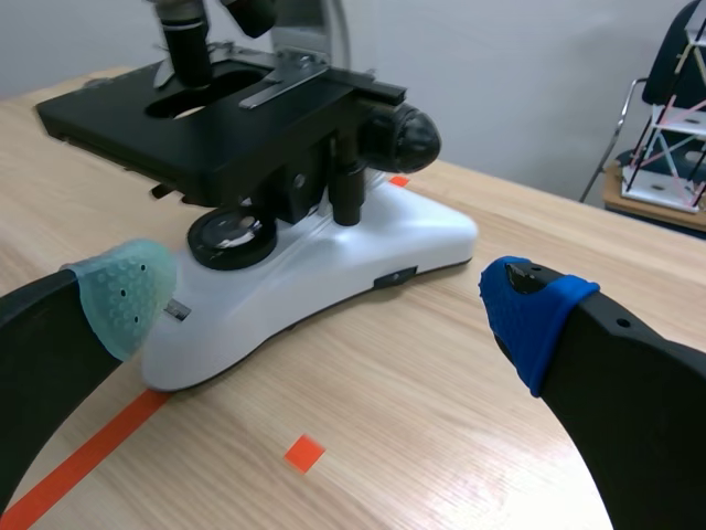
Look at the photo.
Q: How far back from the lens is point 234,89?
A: 26.7cm
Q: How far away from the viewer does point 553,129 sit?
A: 135.2cm
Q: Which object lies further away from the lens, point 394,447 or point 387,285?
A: Point 387,285
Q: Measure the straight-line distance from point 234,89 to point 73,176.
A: 38.4cm
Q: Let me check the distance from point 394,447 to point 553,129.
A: 133.3cm
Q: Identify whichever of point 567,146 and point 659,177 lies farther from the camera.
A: Point 567,146
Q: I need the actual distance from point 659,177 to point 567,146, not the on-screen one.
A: 34.9cm
